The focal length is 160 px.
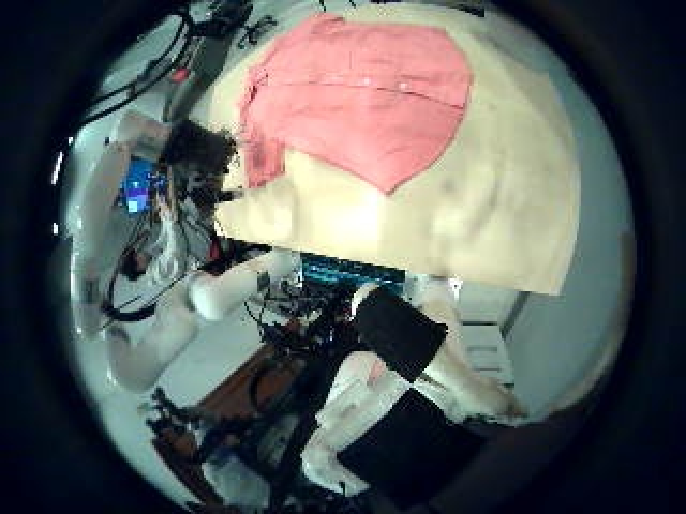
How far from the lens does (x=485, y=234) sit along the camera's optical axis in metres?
0.233

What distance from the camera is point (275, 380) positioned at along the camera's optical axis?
3.768 feet

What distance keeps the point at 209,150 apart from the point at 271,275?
0.345 meters

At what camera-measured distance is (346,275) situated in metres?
0.467

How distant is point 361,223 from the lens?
13.55 inches

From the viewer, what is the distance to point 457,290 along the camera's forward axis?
0.315m

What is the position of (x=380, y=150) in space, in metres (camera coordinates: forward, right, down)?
(0.273, 0.082, -0.196)

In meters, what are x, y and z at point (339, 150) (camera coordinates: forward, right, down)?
(0.307, 0.004, -0.215)

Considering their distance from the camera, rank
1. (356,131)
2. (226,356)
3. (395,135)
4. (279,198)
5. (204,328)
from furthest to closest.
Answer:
(204,328), (226,356), (279,198), (356,131), (395,135)

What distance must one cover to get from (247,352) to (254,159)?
168.9cm

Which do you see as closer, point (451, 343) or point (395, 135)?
point (451, 343)

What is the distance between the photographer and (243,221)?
53.3 cm

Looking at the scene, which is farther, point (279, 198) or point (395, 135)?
point (279, 198)

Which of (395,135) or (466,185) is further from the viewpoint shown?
(395,135)

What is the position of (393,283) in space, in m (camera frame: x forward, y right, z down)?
(0.403, 0.144, 0.081)

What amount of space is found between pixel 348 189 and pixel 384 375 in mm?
329

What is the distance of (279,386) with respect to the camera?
1.101m

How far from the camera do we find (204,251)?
3.861ft

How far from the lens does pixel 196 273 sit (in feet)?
1.060

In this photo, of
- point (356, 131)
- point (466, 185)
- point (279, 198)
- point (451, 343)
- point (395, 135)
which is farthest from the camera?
point (279, 198)

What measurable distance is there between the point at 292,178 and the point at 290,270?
0.279 metres

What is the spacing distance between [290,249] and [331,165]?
29.0 centimetres

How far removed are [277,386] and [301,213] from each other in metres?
1.515
